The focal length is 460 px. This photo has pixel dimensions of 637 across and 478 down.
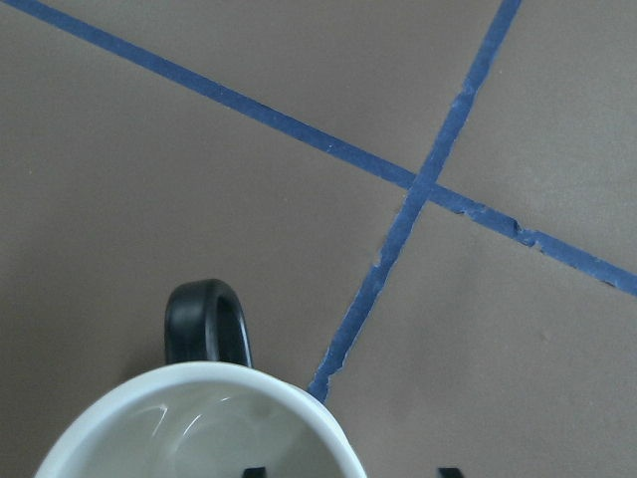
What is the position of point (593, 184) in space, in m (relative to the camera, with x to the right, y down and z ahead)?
(0.138, -0.028, 0.231)

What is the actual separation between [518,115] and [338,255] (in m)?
0.121

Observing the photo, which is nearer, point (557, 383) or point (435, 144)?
point (557, 383)

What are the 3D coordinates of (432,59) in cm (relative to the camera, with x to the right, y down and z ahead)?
(6.3, -10.0, 25.4)

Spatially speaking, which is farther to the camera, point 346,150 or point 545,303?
point 346,150

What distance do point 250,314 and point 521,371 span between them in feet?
0.419

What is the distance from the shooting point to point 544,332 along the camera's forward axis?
21.3cm

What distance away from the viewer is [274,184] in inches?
9.42

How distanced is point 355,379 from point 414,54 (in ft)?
0.578

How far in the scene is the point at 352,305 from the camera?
0.221 metres

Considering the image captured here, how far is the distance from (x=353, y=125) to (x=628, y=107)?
5.67 inches

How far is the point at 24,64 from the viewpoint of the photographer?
0.266 m

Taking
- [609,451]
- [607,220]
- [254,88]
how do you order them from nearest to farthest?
[609,451]
[607,220]
[254,88]

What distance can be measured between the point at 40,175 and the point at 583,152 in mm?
285

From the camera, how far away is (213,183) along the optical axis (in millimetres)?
241

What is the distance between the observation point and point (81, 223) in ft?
0.783

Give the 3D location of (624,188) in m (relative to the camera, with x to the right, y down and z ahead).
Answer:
(0.152, -0.026, 0.229)

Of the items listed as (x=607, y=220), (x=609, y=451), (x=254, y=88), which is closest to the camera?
(x=609, y=451)

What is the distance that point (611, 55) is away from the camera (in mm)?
249

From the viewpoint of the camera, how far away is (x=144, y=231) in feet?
0.774

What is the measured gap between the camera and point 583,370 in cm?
20.8

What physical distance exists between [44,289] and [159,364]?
7.2 centimetres

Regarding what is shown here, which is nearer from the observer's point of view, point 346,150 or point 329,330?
point 329,330
